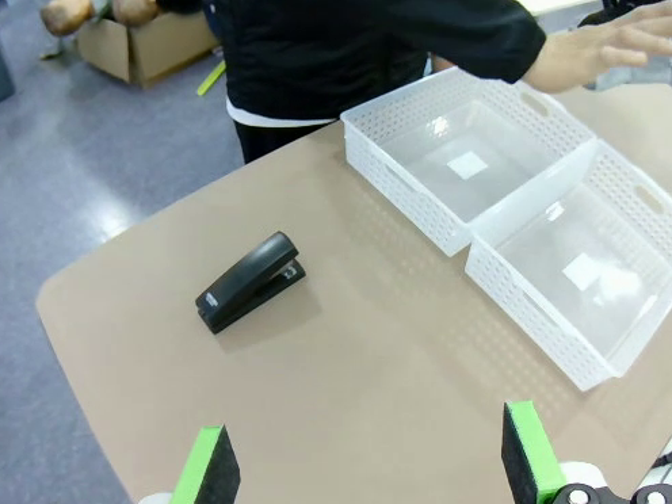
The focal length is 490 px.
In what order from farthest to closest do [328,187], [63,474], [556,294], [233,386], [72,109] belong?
[72,109]
[63,474]
[328,187]
[556,294]
[233,386]

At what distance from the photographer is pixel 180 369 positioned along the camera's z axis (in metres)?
0.464

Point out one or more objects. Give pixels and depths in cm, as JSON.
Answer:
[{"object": "stapler", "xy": [249, 281], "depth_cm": 47.3}]

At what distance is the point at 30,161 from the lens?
74.37 inches

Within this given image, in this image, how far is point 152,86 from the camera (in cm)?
217.5

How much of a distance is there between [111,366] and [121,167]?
162.0 centimetres

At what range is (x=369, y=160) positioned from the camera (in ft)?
1.906

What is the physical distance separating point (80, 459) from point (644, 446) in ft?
4.497

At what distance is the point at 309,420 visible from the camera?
44.3 centimetres

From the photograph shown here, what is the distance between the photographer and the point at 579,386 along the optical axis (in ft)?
1.539

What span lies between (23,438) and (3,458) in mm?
100

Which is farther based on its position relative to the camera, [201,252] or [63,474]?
[63,474]

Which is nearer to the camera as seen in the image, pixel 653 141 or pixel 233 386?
pixel 233 386

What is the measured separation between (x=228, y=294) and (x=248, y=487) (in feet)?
0.602

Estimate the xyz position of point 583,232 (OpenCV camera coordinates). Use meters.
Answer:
(0.326, -0.030, 0.595)

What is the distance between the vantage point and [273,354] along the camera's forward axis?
1.575ft

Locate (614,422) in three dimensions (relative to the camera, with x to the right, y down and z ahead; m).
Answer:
(0.302, 0.178, 0.450)

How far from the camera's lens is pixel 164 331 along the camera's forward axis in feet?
1.595
